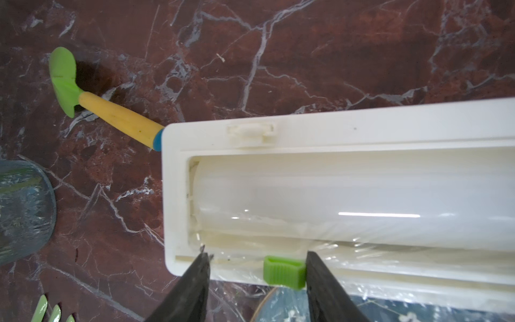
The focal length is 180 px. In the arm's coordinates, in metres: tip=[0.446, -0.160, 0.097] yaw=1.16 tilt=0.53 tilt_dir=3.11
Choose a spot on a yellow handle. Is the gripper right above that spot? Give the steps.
Yellow handle: at (140, 128)
Spot straight below the gripper: (260, 252)
Gap right in the image ≈ -0.131 m
Gap up in the image ≈ 0.083 m
Image right, in the arm's axes = (cos(yaw), sin(yaw)) = (cos(1.16), sin(1.16)) = (0.399, 0.917)
Image up, in the arm's axes = (-sin(yaw), cos(yaw)) = (-0.917, 0.399)
Move = gap right × image right + gap up × image up = -0.131 × (0.399, 0.917) + 0.083 × (-0.917, 0.399) = (-0.128, -0.087) m
Goal = tip + move = (0.446, -0.160) + (-0.128, -0.087) = (0.318, -0.247) m
Distance to move = √((-0.128)² + (-0.087)²) = 0.155 m
Lined up (within 0.02 m)? 0.155 ≥ 0.02, so no
